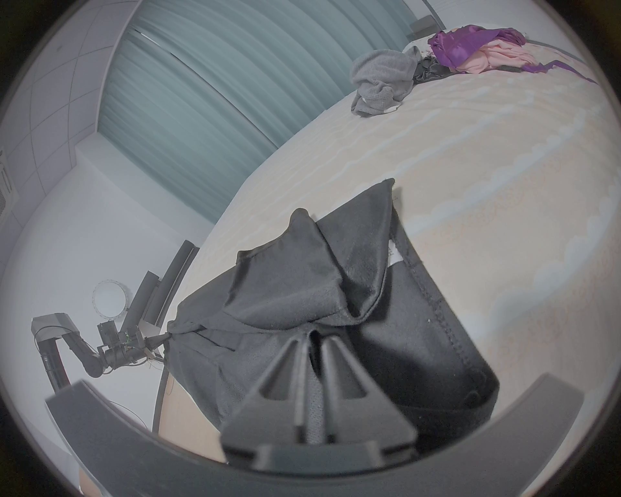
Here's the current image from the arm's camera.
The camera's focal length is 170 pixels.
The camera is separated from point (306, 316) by 0.107 meters.
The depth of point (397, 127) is 0.200 meters.
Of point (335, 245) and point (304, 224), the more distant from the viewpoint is point (304, 224).
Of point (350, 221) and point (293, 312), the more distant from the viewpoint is point (350, 221).
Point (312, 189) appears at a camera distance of 0.262 meters.
